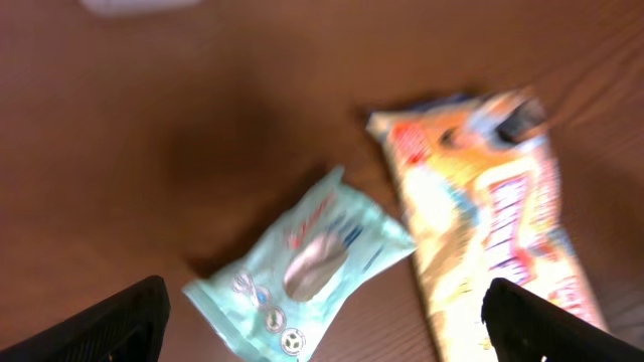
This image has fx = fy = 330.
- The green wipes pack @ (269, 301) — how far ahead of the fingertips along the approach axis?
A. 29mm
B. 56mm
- B
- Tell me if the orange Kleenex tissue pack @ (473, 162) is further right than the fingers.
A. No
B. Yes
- B
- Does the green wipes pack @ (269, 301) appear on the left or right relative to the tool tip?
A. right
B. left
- B
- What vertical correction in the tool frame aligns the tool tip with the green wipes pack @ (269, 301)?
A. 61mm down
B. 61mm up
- A
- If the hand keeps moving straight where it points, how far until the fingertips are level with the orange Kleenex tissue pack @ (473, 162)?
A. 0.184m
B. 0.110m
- B
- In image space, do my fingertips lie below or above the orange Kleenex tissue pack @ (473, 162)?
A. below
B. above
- A
